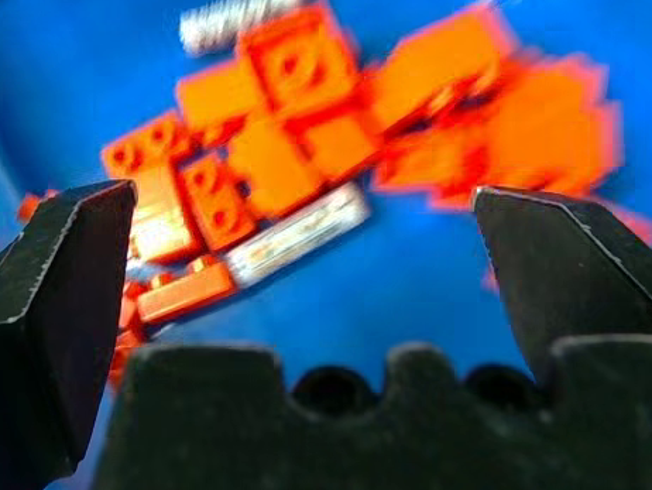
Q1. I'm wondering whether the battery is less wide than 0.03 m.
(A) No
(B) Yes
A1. B

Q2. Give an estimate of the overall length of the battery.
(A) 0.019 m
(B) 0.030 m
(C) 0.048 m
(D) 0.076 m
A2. C

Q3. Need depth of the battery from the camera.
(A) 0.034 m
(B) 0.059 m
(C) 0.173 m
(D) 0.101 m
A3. C

